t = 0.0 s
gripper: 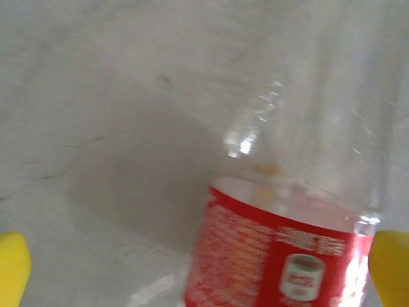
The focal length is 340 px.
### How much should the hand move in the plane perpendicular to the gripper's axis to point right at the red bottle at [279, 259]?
right: 0.9 in / down: 0.3 in

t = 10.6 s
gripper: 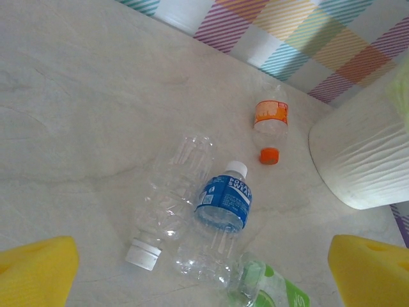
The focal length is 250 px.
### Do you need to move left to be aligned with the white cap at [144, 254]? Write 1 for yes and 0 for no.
1

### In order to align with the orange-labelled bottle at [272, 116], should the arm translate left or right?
right

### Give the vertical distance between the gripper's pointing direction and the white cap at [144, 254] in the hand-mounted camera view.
down: 4.9 in

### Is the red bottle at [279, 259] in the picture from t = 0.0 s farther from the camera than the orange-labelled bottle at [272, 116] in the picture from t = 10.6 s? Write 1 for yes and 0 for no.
0

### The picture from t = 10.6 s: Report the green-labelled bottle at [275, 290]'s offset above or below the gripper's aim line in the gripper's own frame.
down: 7.1 in

